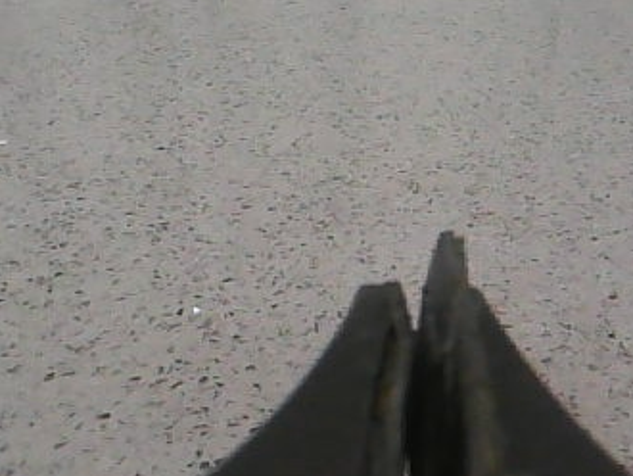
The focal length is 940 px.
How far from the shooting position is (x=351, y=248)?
30.0 centimetres

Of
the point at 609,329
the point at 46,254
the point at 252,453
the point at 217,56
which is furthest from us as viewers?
the point at 217,56

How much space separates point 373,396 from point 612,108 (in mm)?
341

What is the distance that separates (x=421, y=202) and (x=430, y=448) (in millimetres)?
221

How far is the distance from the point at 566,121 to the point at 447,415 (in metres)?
0.31

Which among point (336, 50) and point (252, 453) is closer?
point (252, 453)

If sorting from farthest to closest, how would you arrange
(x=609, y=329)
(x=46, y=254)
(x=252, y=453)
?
(x=46, y=254) > (x=609, y=329) > (x=252, y=453)

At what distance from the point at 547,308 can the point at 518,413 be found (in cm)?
18.9

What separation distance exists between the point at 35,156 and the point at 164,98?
67 millimetres

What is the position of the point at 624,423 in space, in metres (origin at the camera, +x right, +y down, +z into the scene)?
(0.076, 0.046, 0.231)

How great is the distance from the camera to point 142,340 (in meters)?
0.26

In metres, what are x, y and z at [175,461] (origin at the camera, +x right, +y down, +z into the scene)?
(-0.031, 0.049, 0.223)

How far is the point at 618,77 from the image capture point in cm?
43.4

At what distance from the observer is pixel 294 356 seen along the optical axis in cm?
25.4

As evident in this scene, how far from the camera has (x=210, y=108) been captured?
1.295 feet

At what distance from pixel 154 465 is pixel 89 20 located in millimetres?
322

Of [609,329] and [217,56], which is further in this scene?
[217,56]

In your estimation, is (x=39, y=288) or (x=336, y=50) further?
(x=336, y=50)

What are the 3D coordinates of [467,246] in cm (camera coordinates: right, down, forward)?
(4.8, 0.3, 30.1)

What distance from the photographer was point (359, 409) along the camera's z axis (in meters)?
0.09

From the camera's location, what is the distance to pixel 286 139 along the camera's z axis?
37.0 centimetres

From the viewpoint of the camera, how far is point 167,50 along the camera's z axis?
0.45 meters

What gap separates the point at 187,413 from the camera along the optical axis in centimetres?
23.6
